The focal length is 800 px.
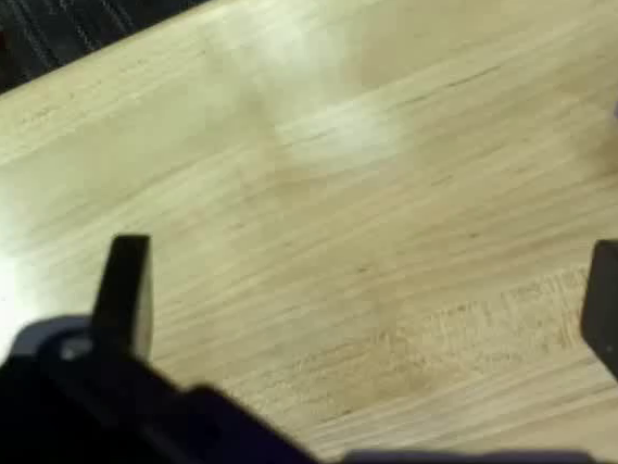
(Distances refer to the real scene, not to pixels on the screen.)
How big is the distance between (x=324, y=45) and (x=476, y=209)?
76 mm

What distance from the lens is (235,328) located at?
295mm

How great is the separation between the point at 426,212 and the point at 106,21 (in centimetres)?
108.8

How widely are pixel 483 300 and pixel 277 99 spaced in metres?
0.10

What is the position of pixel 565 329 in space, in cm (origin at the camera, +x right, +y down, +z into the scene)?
(8.5, 3.2, 28.1)

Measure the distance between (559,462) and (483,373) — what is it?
18.9 centimetres

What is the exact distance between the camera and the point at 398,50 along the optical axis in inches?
10.67

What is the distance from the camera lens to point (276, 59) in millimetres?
276

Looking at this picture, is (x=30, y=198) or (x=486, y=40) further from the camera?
(x=30, y=198)

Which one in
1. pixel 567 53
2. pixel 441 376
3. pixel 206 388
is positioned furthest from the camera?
pixel 441 376

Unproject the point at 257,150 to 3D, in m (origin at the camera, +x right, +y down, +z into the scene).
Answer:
(-0.018, -0.029, 0.282)

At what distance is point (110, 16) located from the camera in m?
1.25

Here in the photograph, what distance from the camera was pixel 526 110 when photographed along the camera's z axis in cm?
26.9

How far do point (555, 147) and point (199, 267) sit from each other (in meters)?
0.13

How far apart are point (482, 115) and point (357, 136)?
0.04 meters

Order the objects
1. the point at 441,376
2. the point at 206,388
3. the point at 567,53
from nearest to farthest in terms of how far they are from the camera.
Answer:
the point at 206,388, the point at 567,53, the point at 441,376

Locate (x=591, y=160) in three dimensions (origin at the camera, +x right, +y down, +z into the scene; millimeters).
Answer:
(91, -24, 270)

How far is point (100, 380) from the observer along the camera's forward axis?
0.10 m

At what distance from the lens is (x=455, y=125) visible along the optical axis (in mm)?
273

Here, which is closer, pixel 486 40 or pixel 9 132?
pixel 486 40

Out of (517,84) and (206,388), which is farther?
(517,84)

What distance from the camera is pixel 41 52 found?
1.27 metres

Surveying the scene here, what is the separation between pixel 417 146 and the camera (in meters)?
0.28
